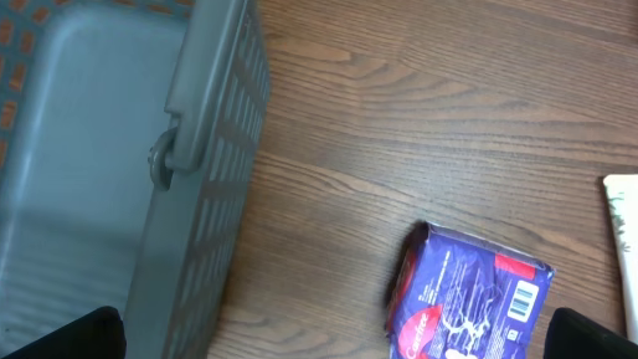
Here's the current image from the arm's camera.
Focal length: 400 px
The distance from the fingertips to the basket located at (77, 186) is 0.412 meters.
